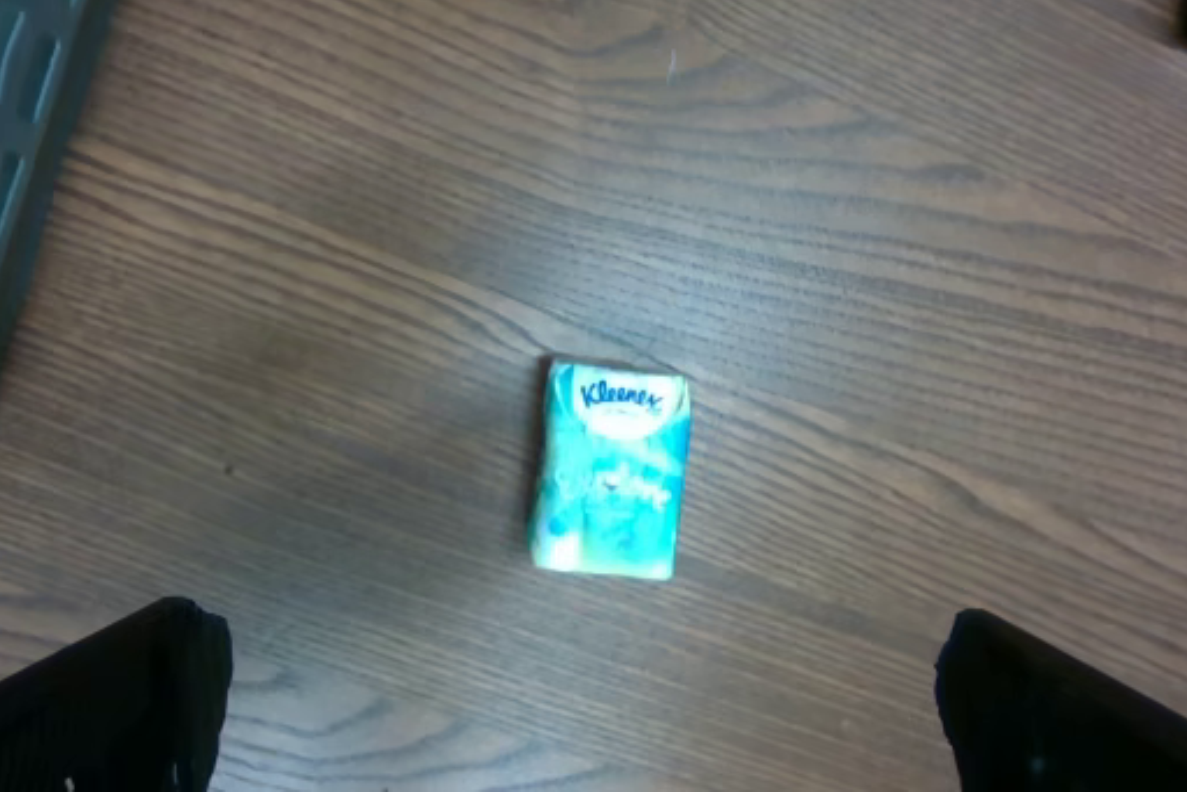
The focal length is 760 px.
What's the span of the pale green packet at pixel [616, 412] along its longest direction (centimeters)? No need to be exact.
around 7 cm
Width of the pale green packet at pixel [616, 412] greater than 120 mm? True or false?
false
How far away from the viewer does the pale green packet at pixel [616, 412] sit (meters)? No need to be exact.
around 0.27 m
